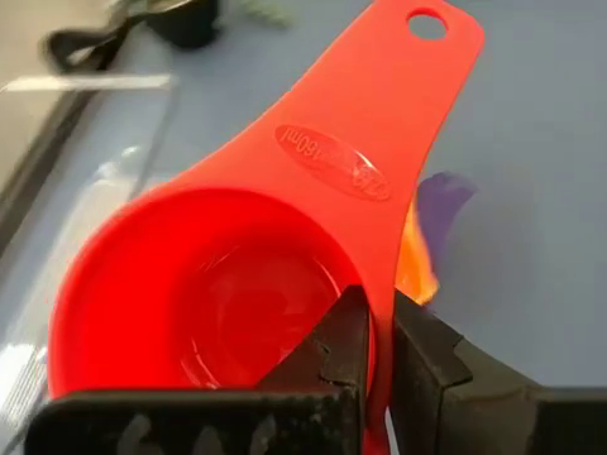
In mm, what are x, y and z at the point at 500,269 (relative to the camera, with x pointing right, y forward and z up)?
(138, 277, -30)

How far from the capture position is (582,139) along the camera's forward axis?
0.313 metres

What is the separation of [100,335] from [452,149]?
299mm

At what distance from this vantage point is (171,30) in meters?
0.432

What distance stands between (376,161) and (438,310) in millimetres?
189

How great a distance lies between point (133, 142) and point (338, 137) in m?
0.344

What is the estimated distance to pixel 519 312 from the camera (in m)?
0.262

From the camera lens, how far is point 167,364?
12.6 cm

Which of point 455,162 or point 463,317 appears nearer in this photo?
point 463,317

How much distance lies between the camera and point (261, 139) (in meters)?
0.115

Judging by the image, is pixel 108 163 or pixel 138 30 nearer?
pixel 108 163

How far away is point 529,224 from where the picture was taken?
0.288 m

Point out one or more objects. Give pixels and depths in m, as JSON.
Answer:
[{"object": "red cup", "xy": [218, 291], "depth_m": 0.133}]

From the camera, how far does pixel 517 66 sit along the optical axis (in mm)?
365

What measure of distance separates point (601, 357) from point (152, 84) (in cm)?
46.9

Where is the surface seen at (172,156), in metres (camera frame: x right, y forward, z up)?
(-0.121, 0.392, 0.067)

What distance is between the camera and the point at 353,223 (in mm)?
102

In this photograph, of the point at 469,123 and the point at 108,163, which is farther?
the point at 108,163
